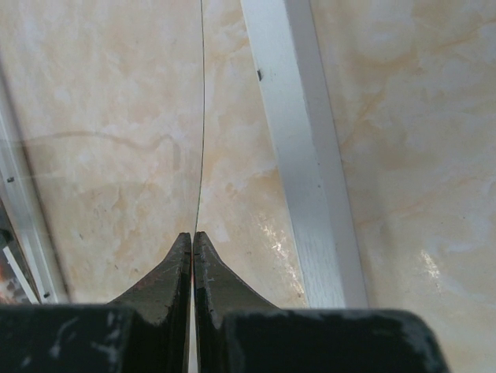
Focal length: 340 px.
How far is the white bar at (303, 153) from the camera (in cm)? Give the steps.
Physical size ≈ 2.8 cm
Endpoints: (277, 159), (338, 146)
Size in the image = √((338 - 277)² + (159 - 146)²) = 62 px
Depth = focal length × physical size / size in the image = 340 × 2.8 / 62 = 15.4 cm
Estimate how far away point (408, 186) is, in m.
0.14
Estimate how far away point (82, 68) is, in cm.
26.7
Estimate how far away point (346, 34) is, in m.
0.14
